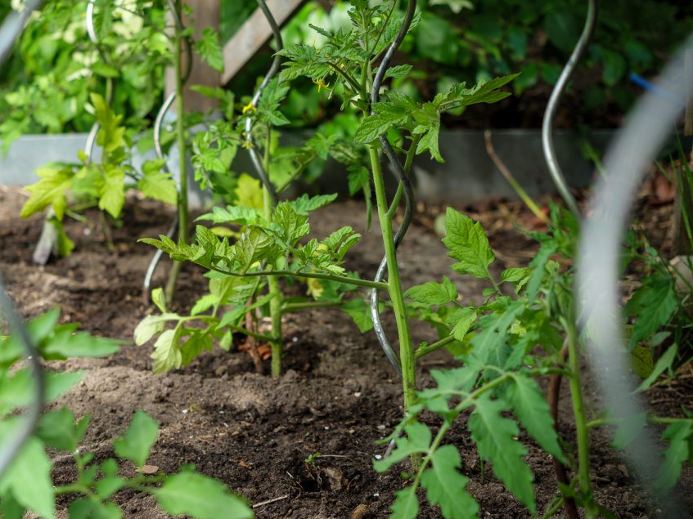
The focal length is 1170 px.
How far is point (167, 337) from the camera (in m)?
1.283
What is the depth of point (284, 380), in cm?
135.1
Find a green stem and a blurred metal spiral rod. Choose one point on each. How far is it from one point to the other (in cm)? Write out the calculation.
Green stem: at (180, 151), depth: about 149.2 cm
Blurred metal spiral rod: at (175, 221), depth: about 155.2 cm
Gap across the image: about 8.7 cm
Depth gap = 155.2 - 149.2 = 6.0 cm
Distance = sqrt(gap across the image^2 + depth gap^2) = sqrt(8.7^2 + 6.0^2) = 10.6 cm
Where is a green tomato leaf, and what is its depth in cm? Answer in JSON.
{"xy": [502, 448], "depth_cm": 87.4}
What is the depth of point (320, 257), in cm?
107.1
